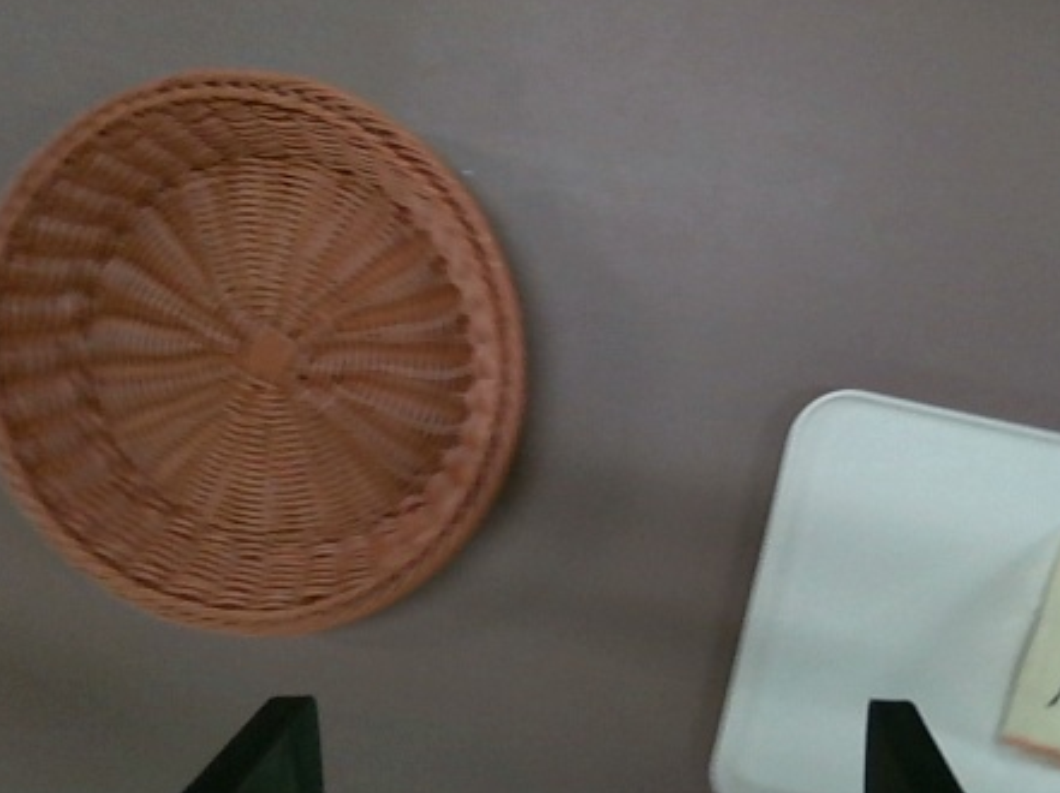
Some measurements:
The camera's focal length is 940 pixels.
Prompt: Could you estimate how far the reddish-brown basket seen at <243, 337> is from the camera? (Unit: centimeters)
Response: 51.9 centimeters

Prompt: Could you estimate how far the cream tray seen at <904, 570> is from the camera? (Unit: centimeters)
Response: 54.6 centimeters

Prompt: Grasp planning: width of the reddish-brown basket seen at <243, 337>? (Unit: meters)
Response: 0.289 meters

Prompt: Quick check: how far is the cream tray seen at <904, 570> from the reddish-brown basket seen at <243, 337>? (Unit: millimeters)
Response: 400 millimeters

